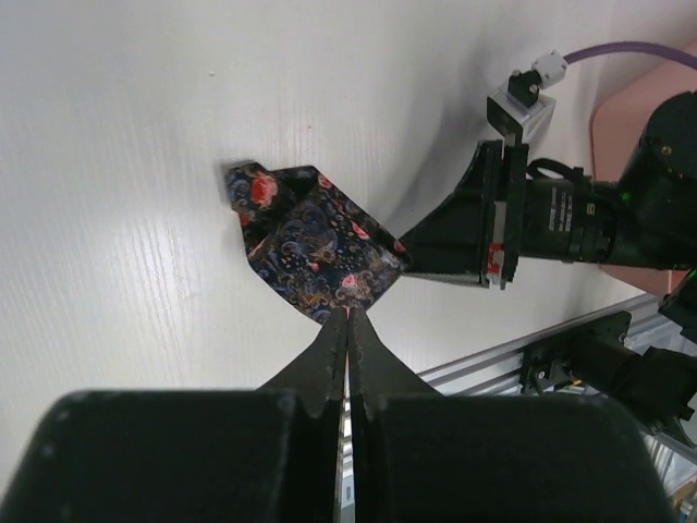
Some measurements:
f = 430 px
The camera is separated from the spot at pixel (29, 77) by 207 millimeters.
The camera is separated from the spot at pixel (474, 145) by 354 millimeters.
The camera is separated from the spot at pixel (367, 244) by 277 millimeters.
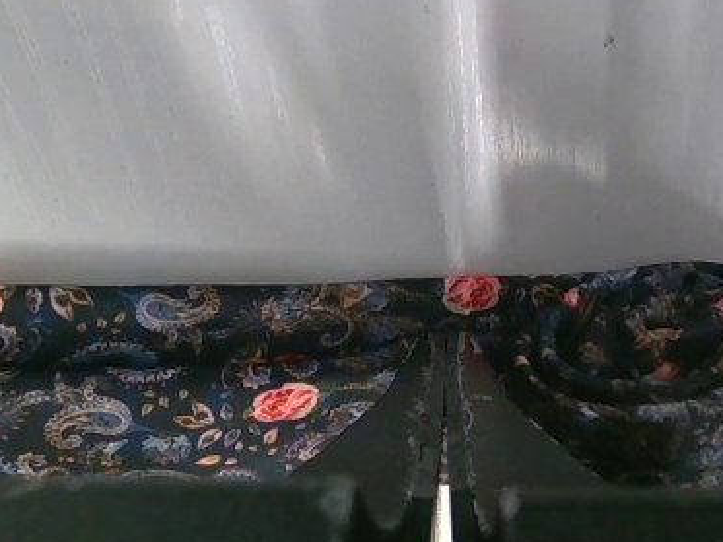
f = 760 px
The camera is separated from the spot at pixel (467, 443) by 92 millimeters.
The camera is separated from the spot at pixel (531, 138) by 134 millimeters.
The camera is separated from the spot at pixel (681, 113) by 137 millimeters.
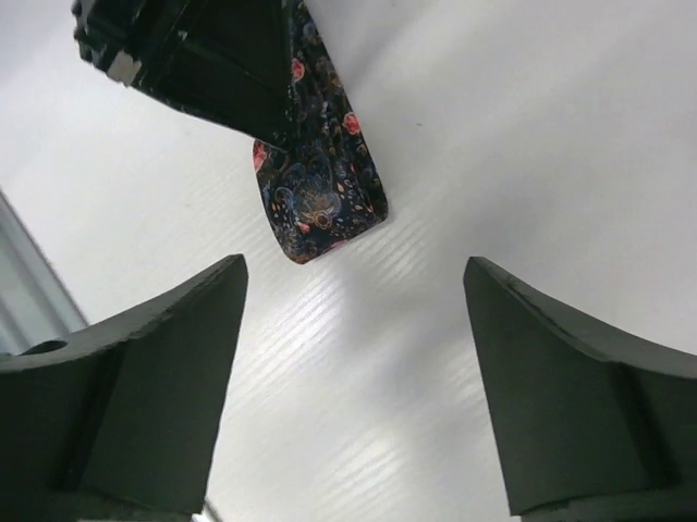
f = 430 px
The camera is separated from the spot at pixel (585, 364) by 73 millimeters.
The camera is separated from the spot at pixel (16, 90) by 331 millimeters.
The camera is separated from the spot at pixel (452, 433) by 237 millimeters.
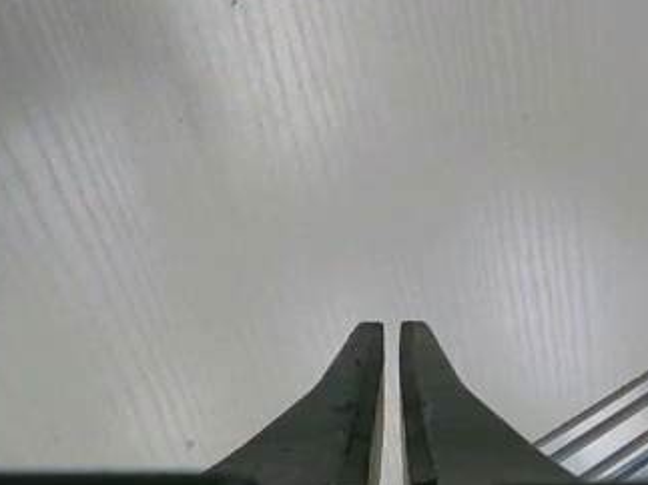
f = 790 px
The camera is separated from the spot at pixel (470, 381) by 310 millimeters.
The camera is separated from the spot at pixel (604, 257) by 314 millimeters.
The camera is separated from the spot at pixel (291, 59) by 213 millimeters.
